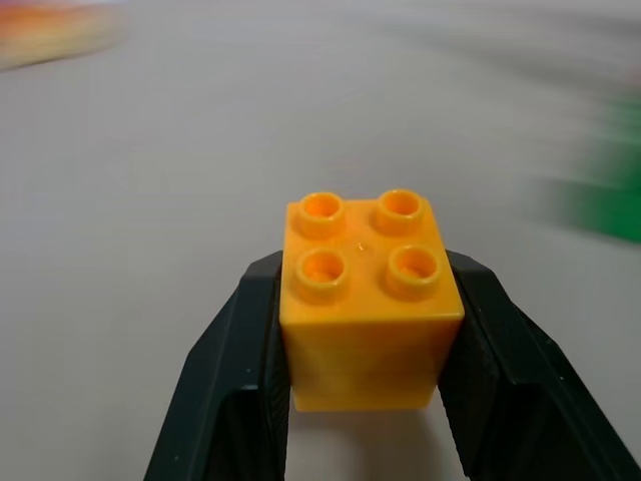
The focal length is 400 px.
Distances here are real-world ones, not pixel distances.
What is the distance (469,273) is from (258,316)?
0.041 m

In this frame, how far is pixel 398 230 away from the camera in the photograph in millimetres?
80

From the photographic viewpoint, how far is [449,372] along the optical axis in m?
0.076

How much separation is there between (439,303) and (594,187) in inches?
5.55

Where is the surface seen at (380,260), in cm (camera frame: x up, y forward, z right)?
(-0.4, 7.6, 1.1)

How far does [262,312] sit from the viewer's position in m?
0.068

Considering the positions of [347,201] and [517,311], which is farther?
[347,201]

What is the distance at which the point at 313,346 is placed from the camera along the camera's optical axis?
72 mm

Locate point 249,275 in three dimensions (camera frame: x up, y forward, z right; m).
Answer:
(-0.007, 0.079, -0.014)

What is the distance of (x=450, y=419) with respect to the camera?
0.076m

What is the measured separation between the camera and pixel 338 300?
7.0 centimetres

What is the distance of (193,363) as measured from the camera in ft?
0.203

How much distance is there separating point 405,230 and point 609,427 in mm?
45

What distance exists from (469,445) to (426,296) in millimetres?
27

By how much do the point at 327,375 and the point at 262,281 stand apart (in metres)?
0.023

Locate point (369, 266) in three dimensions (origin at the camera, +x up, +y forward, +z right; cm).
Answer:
(-0.5, 7.5, 0.9)

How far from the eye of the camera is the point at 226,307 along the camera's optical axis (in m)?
0.072

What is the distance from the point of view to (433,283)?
68 mm

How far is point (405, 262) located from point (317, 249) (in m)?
0.016

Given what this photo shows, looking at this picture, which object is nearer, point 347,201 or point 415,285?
point 415,285
